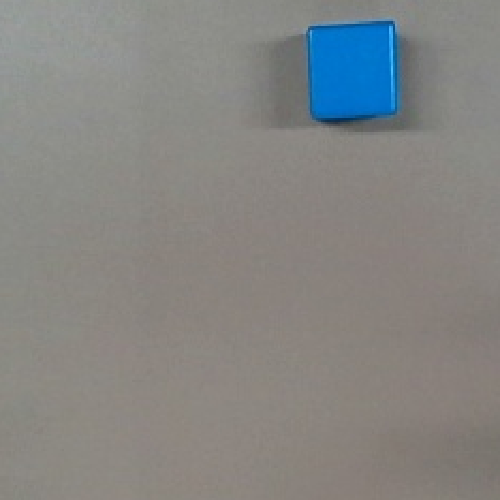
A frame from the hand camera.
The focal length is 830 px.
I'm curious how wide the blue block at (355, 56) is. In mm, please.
50
